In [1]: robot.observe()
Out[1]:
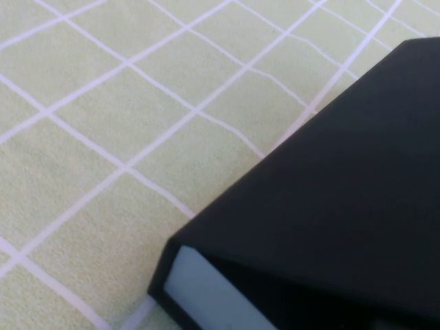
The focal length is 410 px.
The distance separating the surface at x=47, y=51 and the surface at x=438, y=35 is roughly 263 mm.
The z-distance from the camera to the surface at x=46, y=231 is 134 mm.
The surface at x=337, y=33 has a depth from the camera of 261 mm.
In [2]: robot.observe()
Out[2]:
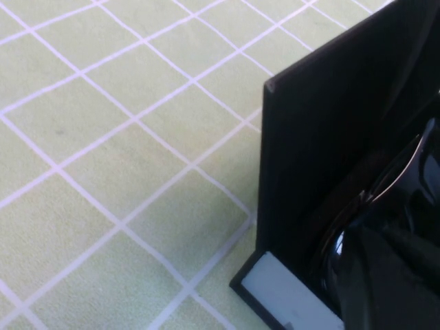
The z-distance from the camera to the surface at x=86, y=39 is 239 mm.
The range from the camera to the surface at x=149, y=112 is 219 mm.
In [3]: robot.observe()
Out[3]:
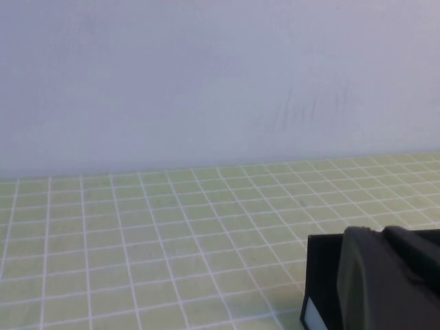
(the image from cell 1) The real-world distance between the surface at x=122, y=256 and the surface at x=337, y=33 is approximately 200 mm.
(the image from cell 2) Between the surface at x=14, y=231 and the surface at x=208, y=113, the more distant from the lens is the surface at x=208, y=113.
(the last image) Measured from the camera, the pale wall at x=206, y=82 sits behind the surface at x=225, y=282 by 187 mm.
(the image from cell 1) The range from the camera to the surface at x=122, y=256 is 135 mm.
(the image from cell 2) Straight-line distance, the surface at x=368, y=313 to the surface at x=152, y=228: 121 mm.
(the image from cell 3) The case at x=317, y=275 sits 416 mm from the camera.
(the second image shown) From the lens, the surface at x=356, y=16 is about 331 mm away.
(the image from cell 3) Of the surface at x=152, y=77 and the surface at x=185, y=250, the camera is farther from the surface at x=152, y=77.
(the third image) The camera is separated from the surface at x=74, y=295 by 465 mm.
